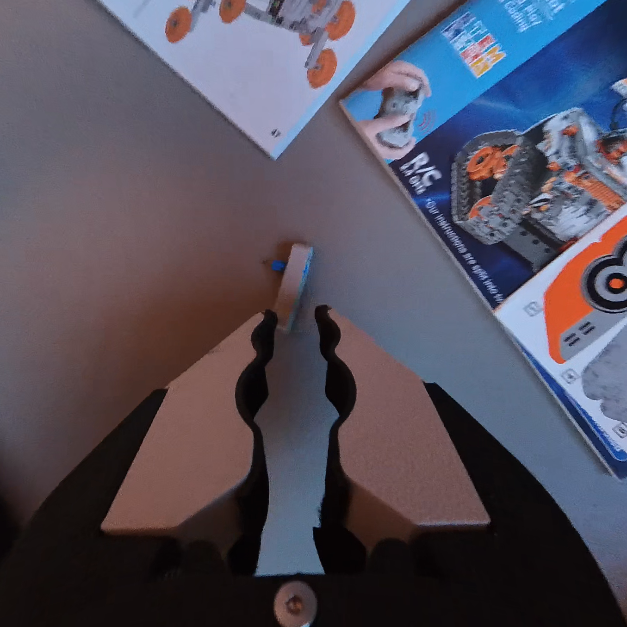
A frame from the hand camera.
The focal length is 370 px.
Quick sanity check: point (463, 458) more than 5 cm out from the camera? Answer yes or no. yes
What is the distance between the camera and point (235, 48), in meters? 0.183 m
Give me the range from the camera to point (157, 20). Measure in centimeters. 19.1 cm
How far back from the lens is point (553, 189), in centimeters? 15.1 cm
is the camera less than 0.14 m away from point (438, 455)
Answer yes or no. yes
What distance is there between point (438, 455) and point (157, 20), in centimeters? 22.9 cm
